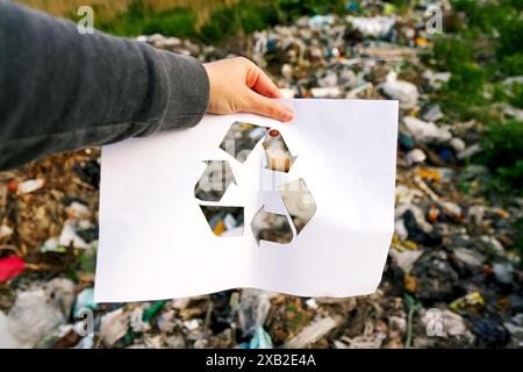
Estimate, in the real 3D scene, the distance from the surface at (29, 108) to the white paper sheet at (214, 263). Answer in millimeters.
around 248 millimeters
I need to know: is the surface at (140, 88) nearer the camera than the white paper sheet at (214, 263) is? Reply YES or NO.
YES
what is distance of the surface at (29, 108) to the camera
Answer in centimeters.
around 55.1 centimeters
